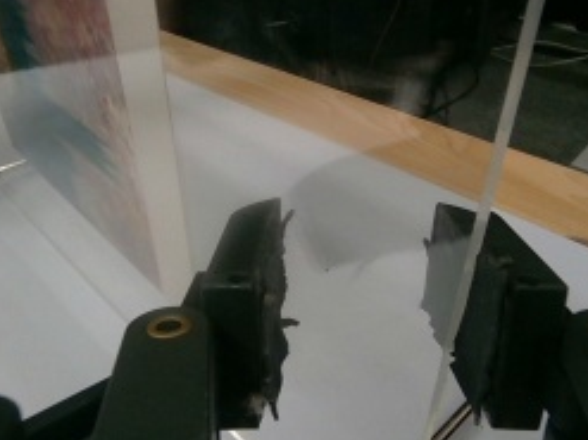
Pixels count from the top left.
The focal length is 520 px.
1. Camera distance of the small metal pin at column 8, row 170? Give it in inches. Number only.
14.5
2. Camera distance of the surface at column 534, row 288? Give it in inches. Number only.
2.9
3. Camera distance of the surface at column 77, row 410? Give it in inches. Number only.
2.6
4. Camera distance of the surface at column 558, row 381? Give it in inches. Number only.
2.9
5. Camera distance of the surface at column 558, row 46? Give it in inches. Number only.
70.7
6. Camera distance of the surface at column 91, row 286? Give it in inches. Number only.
10.8
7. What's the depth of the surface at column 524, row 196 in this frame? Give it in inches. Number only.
12.7
